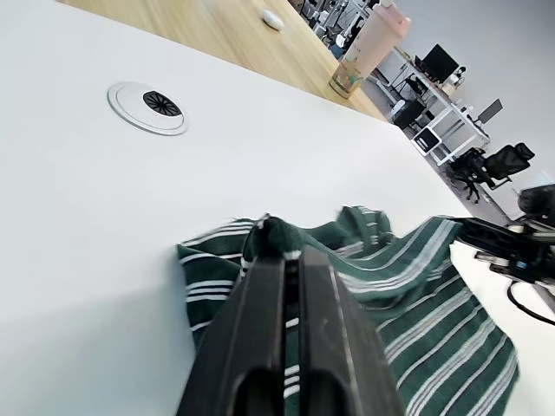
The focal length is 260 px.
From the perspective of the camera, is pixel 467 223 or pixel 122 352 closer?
pixel 122 352

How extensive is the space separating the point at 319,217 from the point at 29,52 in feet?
0.848

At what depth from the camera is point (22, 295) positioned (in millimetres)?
112

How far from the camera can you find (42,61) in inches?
7.16

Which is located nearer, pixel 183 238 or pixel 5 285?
pixel 5 285

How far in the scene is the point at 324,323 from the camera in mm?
60

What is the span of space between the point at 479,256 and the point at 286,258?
11.71 inches

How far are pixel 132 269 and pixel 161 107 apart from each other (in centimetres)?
15.0

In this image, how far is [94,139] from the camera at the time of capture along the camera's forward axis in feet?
0.565

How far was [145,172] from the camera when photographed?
7.11 inches

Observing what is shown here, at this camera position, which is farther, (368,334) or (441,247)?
(441,247)

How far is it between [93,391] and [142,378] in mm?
19

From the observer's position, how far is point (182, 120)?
9.12 inches

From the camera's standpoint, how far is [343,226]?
26.2 centimetres

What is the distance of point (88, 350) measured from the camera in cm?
11.4

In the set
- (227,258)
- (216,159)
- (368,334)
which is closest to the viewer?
(368,334)

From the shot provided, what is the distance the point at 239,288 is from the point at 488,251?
1.011 feet

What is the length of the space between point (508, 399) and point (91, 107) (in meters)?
0.455

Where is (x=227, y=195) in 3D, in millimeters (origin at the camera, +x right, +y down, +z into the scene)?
(-46, -25, 212)

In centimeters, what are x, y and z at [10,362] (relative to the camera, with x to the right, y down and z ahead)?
(-10.6, 5.3, 9.9)

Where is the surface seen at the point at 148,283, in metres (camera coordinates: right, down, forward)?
(-0.074, 0.031, 0.143)

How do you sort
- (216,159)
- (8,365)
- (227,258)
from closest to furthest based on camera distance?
1. (8,365)
2. (227,258)
3. (216,159)

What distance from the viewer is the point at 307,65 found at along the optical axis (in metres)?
0.574
